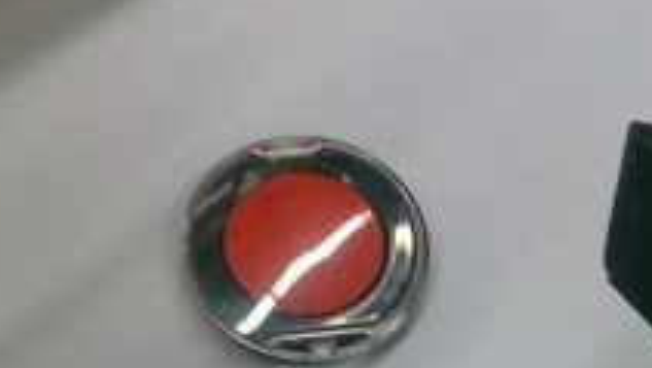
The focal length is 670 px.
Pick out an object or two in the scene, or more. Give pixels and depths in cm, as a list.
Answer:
- round red disc [307, 245]: 17.3 cm

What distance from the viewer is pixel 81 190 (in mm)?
184

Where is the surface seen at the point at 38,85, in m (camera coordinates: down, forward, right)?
(-0.031, 0.203, -0.093)

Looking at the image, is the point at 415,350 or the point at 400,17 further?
the point at 400,17

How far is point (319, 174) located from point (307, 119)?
0.027 meters

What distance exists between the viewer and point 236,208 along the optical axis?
0.581 feet

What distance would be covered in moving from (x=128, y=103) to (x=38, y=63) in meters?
0.037

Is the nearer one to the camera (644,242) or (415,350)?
(644,242)

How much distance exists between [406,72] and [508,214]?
0.055 m

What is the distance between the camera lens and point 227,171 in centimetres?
18.3

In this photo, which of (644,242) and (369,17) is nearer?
(644,242)

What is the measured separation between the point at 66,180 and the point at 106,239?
0.077ft

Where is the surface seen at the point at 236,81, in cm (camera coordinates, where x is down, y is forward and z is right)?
(-3.2, 21.1, -2.9)

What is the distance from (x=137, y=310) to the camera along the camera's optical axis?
16.8 centimetres

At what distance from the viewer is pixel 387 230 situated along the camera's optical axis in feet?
0.582

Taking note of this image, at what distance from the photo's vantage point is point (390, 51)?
0.731 feet

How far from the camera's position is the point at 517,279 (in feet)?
0.600

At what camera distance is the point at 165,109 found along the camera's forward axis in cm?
20.2
